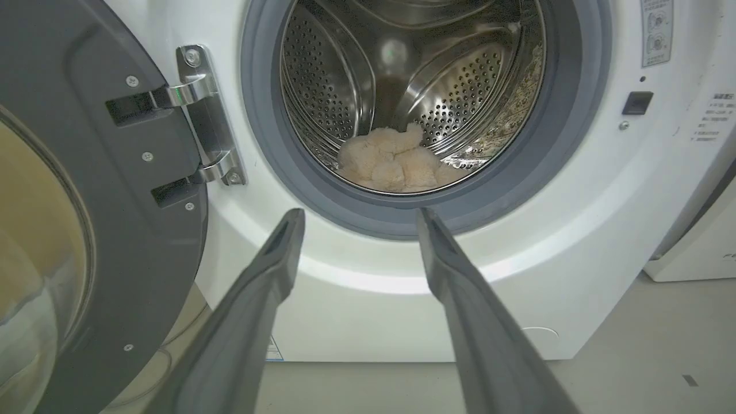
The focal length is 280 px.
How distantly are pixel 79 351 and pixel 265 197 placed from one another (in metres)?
0.219

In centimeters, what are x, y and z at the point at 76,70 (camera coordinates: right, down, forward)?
(-19.2, -8.6, 17.7)

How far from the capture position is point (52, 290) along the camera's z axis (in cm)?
15.9

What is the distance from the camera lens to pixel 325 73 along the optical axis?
1.870 feet

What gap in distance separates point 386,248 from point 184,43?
0.306 meters

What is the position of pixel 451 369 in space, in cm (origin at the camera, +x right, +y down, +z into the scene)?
(16.1, 31.5, 51.6)

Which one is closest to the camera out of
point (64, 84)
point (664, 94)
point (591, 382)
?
point (64, 84)

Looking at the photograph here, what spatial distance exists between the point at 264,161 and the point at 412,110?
401mm

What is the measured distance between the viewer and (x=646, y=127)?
0.268 meters

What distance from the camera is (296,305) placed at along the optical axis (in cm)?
41.5

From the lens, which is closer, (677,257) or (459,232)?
(459,232)

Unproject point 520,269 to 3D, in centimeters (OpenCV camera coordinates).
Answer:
(19.9, 9.0, 35.7)

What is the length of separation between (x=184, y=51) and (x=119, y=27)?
0.177 feet

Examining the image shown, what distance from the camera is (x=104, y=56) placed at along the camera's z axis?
0.607 ft

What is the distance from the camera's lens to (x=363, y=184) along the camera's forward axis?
1.593ft

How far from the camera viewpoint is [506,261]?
1.212 ft

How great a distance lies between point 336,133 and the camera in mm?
595

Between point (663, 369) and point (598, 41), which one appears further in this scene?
point (663, 369)

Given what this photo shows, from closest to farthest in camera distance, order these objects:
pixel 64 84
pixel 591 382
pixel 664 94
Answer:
pixel 64 84, pixel 664 94, pixel 591 382

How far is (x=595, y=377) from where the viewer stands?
1.600 ft

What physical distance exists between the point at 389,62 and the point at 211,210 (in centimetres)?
45.3

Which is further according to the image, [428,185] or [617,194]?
[428,185]

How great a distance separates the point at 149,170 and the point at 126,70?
7.7cm
